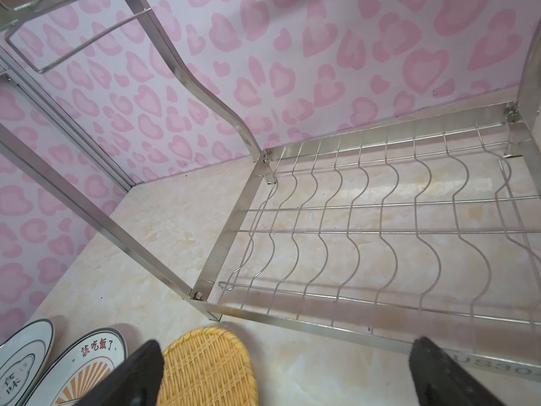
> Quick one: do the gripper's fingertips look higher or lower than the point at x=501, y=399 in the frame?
higher
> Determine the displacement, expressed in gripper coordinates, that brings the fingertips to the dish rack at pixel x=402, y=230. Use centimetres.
15.5 to the right, then 8.2 down, then 22.5 forward
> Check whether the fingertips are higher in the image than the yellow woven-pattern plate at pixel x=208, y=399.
yes
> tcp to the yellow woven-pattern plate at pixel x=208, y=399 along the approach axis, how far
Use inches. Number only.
4.0
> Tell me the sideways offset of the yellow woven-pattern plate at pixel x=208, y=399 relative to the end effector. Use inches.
3.4 to the left
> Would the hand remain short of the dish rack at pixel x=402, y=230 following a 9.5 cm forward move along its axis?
yes
